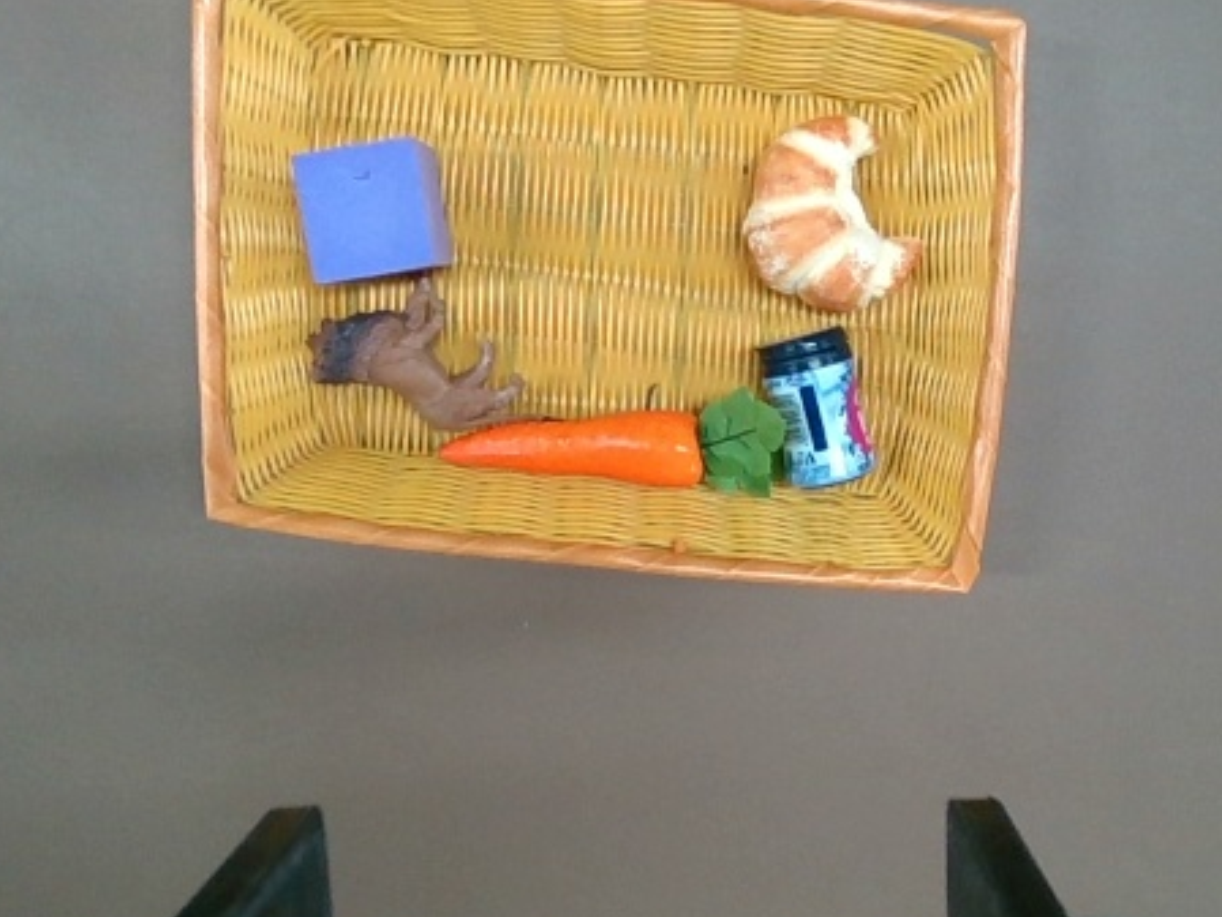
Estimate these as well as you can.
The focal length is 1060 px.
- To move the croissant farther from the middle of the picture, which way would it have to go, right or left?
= right
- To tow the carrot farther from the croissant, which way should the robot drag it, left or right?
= left
